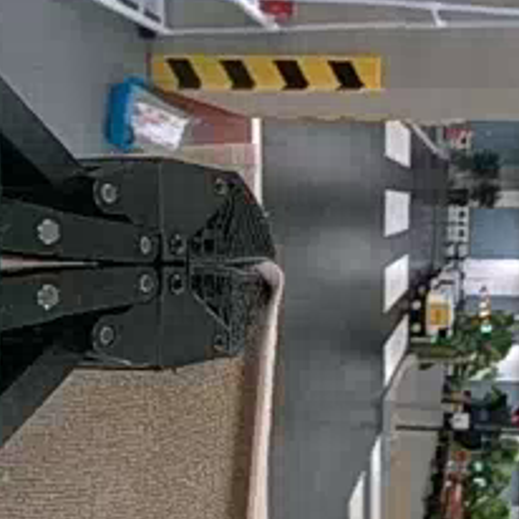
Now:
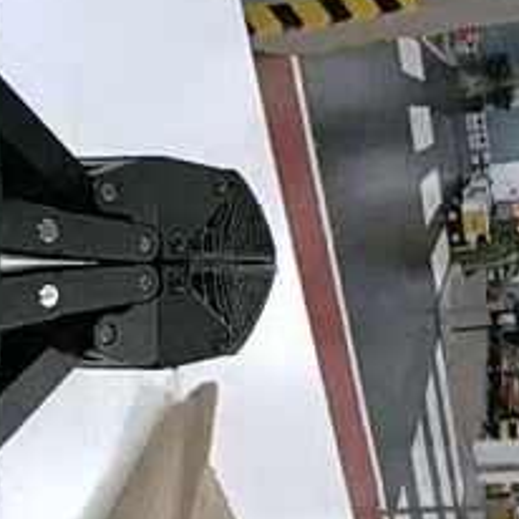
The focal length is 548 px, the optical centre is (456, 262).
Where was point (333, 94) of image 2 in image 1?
[298, 165]
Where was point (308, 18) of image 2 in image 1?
[260, 80]
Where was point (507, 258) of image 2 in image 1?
[466, 357]
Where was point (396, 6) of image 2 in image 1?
[359, 83]
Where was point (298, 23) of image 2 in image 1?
[249, 83]
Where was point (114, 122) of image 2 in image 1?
out of view
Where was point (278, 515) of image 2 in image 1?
out of view
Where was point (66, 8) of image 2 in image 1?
out of view
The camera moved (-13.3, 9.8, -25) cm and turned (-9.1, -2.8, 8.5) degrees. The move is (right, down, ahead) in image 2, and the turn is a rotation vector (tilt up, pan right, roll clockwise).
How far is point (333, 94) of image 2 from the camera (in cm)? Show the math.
In image 1: (298, 165)
Lens distortion: small
Without the rotation = (298, 165) rotated by (9.1, 2.8, -8.5) degrees = (302, 98)
Disparity in x = 302 - 333 = -31 px
Pixels from centre = 302 - 456 = -154 px
Depth = (focal length × move right - pixels from centre × move ahead) / disparity = (548 × (-13.3) - (-154) × (-25)) / (-31) = (-7288.4 - 3850) / (-31) = -11138.4 / (-31) = 359.3 cm
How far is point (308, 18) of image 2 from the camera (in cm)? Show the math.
In image 1: (260, 80)
Lens distortion: small
Without the rotation = (260, 80) rotated by (9.1, 2.8, -8.5) degrees = (246, 13)
Disparity in x = 246 - 308 = -62 px
Pixels from centre = 246 - 456 = -210 px
Depth = (focal length × move right - pixels from centre × move ahead) / disparity = (548 × (-13.3) - (-210) × (-25)) / (-62) = (-7288.4 - 5250) / (-62) = -12538.4 / (-62) = 202.2 cm
